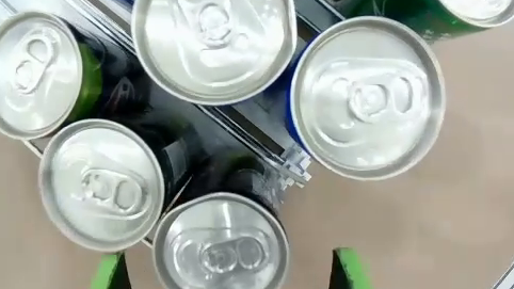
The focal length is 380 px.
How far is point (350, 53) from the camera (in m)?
0.113
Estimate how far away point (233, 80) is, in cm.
11.8
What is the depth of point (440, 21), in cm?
12.2
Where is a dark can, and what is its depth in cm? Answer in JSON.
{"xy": [221, 244], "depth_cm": 14.2}
